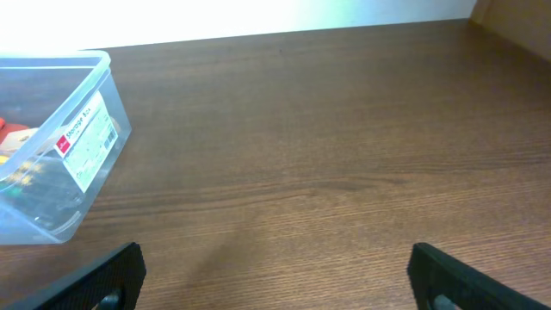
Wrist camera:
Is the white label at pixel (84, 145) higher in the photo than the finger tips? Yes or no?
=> yes
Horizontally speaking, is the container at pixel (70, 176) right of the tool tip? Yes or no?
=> no
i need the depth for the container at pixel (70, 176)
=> 231 millimetres
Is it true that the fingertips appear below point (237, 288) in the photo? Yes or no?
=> no
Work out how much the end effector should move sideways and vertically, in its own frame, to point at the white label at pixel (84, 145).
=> left: 169 millimetres; down: 24 millimetres
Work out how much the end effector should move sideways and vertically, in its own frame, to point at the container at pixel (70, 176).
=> left: 170 millimetres; down: 42 millimetres
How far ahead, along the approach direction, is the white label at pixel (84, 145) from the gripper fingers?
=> 155 millimetres
